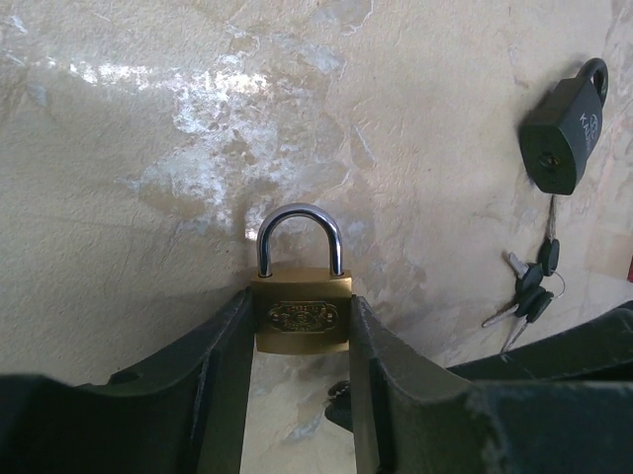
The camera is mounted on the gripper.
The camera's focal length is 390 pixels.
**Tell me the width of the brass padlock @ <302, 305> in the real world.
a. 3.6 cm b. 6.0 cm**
a

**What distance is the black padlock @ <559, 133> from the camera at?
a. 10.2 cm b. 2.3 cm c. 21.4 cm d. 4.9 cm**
c

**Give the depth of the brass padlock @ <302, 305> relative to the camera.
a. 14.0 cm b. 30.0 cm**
a

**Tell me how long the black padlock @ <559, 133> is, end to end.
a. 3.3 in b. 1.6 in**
a

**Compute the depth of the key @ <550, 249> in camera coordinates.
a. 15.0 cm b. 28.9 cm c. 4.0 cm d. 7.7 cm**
b

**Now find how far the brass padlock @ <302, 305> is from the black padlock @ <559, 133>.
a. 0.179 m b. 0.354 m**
a

